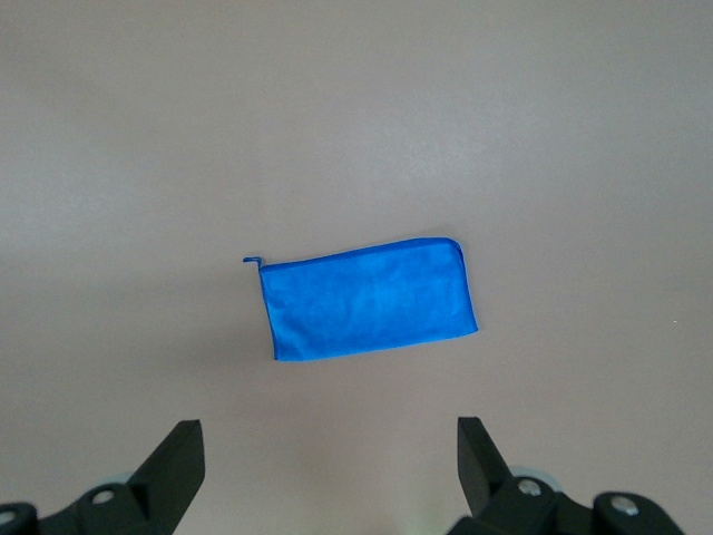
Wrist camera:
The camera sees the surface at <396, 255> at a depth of 61.5 cm.
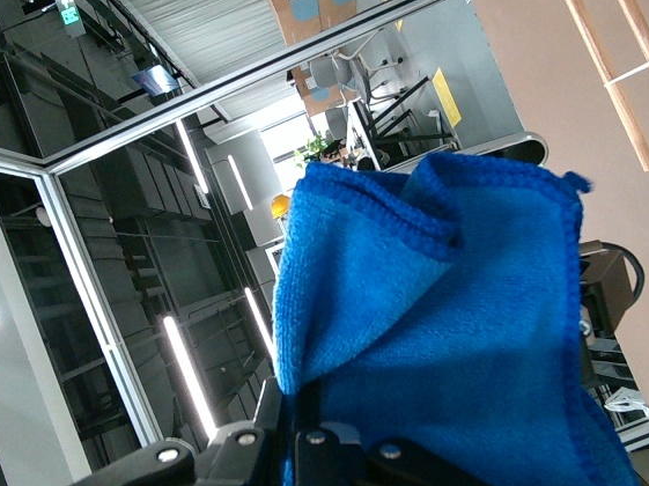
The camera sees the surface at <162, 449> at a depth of 11.0 cm.
